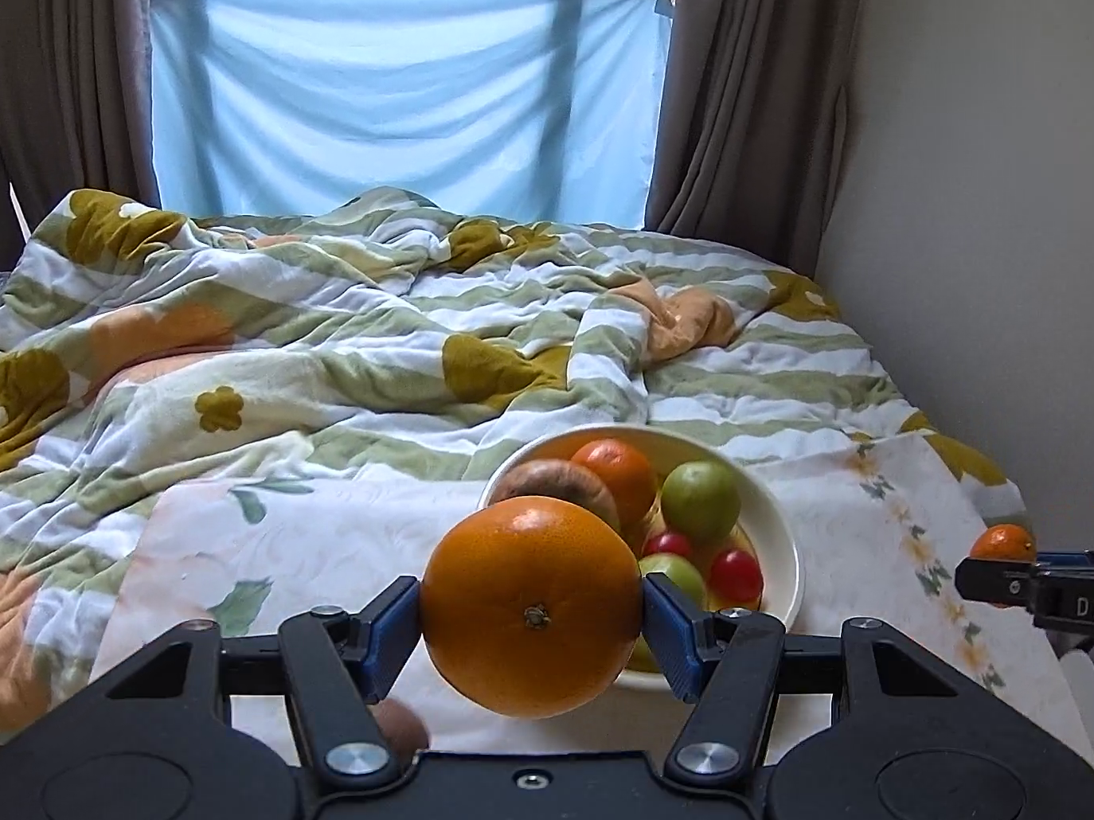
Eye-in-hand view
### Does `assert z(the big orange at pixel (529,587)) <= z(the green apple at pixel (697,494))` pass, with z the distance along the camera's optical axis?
yes

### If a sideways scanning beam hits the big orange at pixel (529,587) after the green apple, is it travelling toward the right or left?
left

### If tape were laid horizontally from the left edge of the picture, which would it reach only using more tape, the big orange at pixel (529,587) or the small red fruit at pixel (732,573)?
the small red fruit

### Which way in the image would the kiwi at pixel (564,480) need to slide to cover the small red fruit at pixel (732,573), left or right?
right

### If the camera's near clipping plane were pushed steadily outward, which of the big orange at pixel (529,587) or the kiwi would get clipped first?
the big orange

